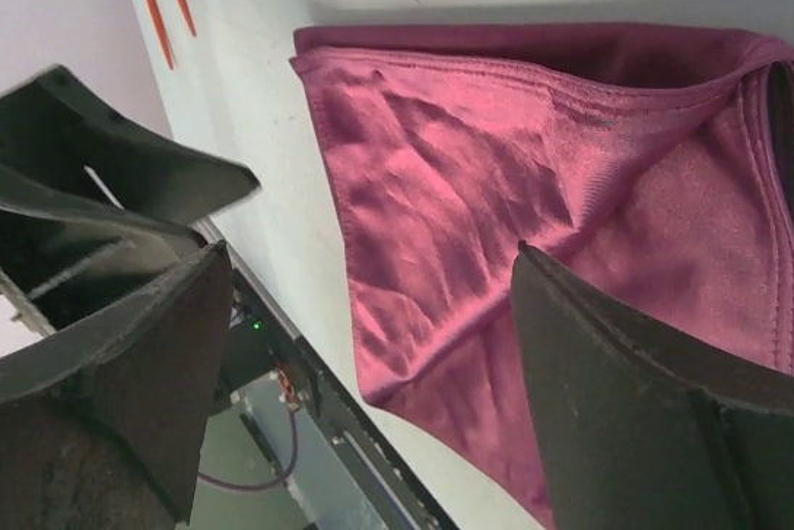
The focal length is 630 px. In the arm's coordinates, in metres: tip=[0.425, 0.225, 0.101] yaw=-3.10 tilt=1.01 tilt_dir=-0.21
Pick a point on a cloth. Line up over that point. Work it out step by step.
Cloth: at (623, 143)
Spot straight below the gripper: (567, 161)
Error right in the image ≈ 0.015 m
Error up in the image ≈ 0.014 m
Image right, in the arm's axes = (cos(yaw), sin(yaw)) = (cos(-3.10), sin(-3.10)) = (-0.999, -0.042)
Image up, in the arm's axes = (-sin(yaw), cos(yaw)) = (0.042, -0.999)
Move = error right · image right + error up · image up = 0.015 · (-0.999, -0.042) + 0.014 · (0.042, -0.999) = (-0.014, -0.015) m
New position = tip + move = (0.425, 0.225) + (-0.014, -0.015) = (0.411, 0.210) m
Distance to move = √((-0.014)² + (-0.015)²) = 0.021 m
Already lined up (within 0.02 m)? 0.021 ≥ 0.02, so no
